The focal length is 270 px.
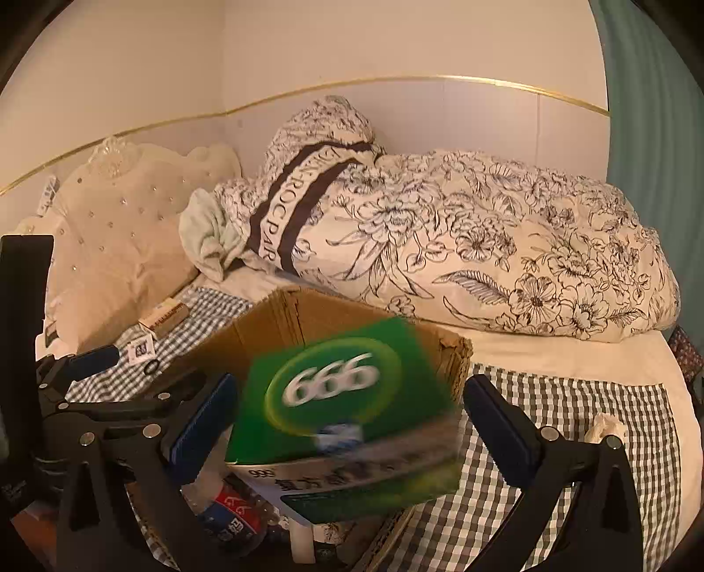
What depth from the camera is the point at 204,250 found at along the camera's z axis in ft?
2.048

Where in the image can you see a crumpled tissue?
(607,427)

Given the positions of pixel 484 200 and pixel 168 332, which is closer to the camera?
pixel 168 332

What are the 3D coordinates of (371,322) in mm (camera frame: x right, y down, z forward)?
(21, 27, 279)

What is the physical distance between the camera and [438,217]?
459mm

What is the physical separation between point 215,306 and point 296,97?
1200 millimetres

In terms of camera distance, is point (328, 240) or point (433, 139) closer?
point (328, 240)

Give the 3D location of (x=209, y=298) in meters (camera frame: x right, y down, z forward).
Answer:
(-0.335, 0.005, 0.581)

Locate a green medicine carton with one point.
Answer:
[348,396]

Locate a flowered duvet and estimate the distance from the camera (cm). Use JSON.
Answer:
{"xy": [484, 247], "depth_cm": 42.1}

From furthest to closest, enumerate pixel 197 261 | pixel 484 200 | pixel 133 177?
1. pixel 133 177
2. pixel 197 261
3. pixel 484 200

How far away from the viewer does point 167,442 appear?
0.059 m

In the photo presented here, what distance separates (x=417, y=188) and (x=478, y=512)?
0.536m

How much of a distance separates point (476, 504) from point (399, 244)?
16.02 inches

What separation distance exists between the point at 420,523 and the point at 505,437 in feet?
0.751

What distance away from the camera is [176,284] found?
0.602 metres

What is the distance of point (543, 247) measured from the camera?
1.344ft

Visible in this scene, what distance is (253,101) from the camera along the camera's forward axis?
4.054 feet

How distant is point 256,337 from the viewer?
300mm

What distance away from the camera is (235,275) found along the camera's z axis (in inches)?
27.17
